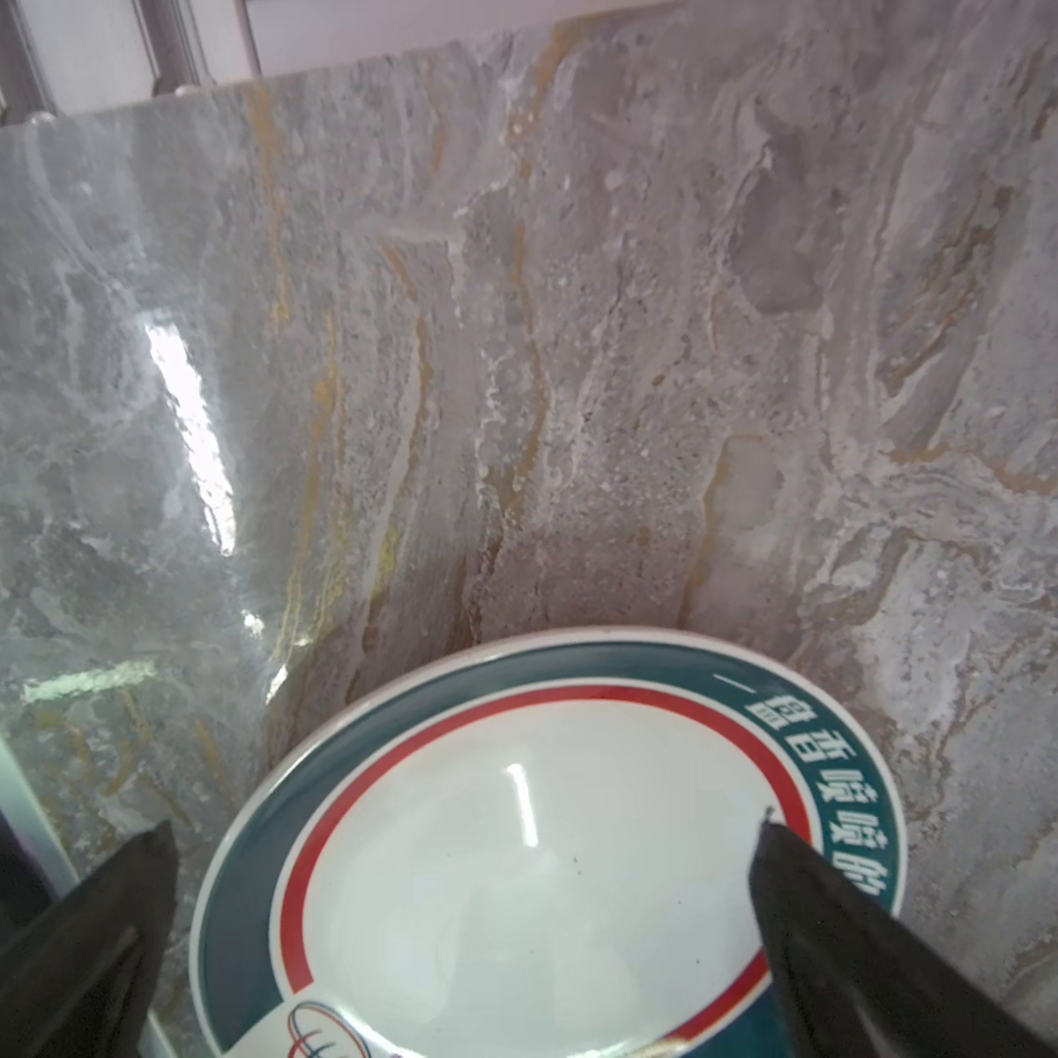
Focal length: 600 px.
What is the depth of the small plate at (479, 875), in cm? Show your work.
True size ≈ 16.5 cm
Opposite edges: (221, 842), (905, 842)
Size in the image = 905 - 221 = 684 px
Distance = focal length · true size / size in the image = 600 · 16.5 / 684 = 14.5 cm
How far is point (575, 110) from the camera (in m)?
0.107
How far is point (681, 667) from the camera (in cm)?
13.0
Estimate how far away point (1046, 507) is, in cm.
14.5
